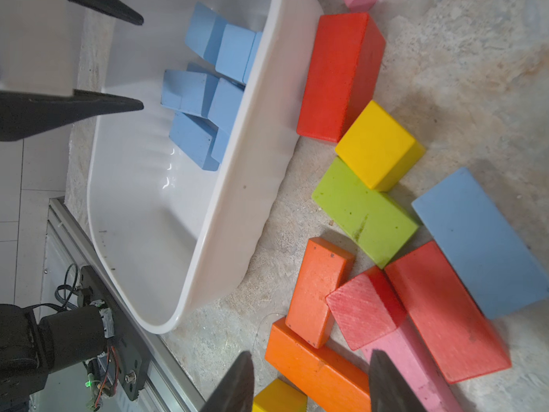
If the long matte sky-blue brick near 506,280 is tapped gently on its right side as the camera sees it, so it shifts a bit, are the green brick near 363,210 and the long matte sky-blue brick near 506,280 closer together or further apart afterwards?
closer together
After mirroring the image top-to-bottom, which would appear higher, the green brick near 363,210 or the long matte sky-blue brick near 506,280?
the long matte sky-blue brick
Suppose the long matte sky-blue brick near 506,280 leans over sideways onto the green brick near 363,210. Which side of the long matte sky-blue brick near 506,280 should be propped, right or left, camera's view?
left
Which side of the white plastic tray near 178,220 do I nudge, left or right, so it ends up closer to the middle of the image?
left
